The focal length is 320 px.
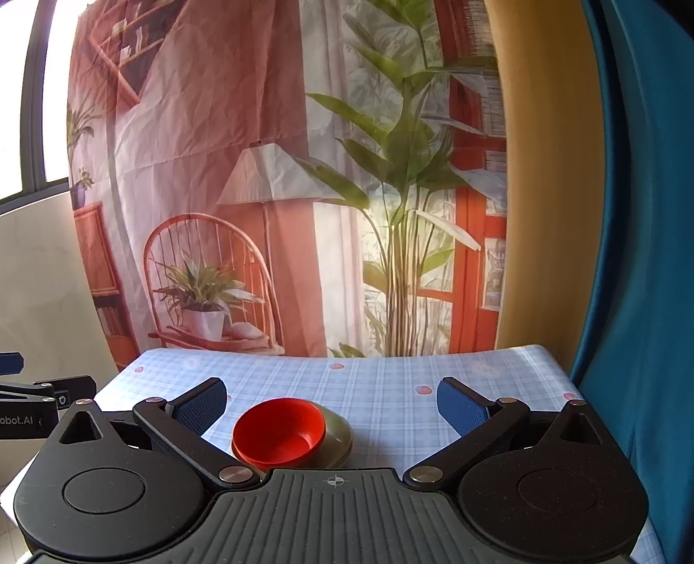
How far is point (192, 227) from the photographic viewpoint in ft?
2.348

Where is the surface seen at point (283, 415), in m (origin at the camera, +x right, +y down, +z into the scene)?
(-0.068, 0.157, 0.436)

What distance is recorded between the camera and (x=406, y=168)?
565mm

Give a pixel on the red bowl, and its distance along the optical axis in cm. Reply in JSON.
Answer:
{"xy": [277, 436], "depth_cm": 43.2}

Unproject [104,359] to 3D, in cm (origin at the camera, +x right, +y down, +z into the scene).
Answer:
(-87.7, 22.0, 102.6)

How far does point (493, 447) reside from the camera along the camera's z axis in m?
0.067

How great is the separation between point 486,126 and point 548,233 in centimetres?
27.5

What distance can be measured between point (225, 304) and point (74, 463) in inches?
29.94

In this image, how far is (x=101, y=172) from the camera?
0.717 metres

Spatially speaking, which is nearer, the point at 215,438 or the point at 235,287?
the point at 215,438

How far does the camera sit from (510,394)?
0.477 metres

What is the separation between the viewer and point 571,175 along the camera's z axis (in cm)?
52.9

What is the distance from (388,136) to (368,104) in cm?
7.3

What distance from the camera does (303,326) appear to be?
0.759 meters

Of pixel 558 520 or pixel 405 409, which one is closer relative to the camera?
pixel 558 520

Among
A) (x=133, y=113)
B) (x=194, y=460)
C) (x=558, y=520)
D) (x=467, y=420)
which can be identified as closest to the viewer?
(x=558, y=520)

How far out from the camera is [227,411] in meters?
0.519

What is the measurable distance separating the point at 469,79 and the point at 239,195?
52.9 centimetres
